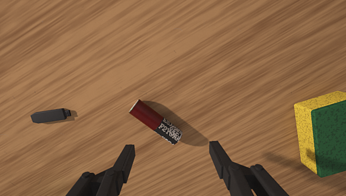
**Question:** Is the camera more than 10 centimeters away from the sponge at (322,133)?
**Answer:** Yes

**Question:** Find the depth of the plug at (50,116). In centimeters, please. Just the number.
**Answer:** 21.1

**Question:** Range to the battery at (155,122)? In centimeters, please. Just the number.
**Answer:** 20.4

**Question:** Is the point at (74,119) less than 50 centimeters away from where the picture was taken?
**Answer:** Yes

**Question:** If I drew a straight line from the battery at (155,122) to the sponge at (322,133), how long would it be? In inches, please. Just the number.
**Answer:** 7.9

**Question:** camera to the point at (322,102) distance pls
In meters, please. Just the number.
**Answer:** 0.209

